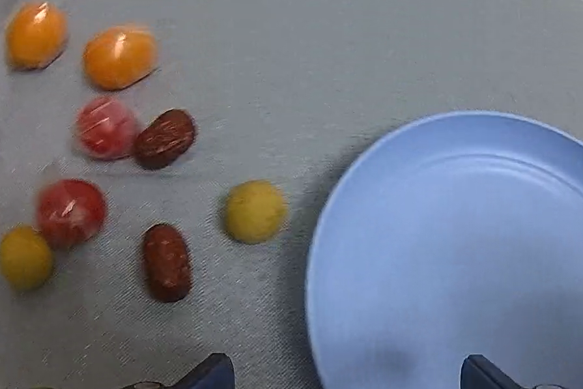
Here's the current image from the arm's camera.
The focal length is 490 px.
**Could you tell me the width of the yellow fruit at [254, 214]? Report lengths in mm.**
27 mm

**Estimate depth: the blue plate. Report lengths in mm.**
229 mm

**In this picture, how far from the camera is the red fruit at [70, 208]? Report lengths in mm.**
183 mm

